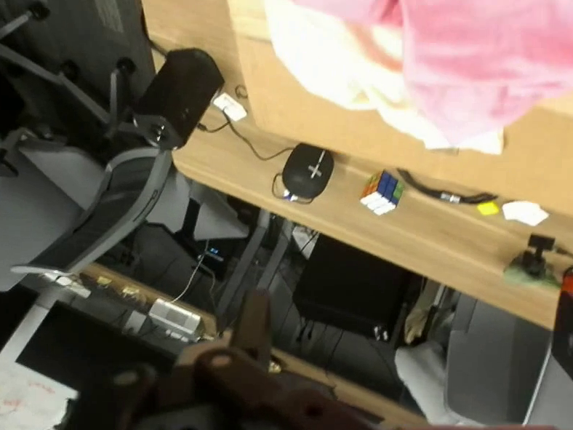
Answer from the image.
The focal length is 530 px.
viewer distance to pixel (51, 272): 1.8 m.
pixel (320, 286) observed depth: 2.5 m.
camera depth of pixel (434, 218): 1.2 m.
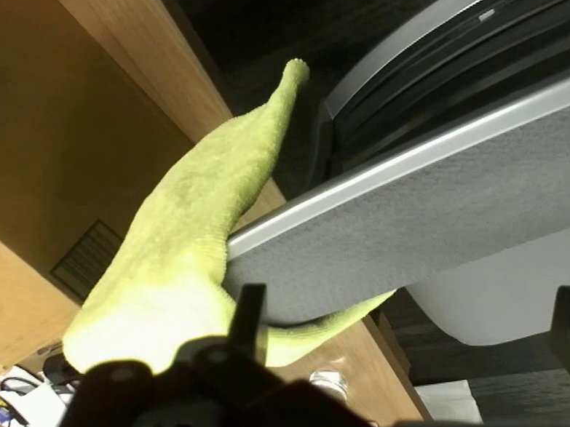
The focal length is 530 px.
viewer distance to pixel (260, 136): 0.3 m.
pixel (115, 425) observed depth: 0.1 m.
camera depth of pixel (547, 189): 0.2 m.
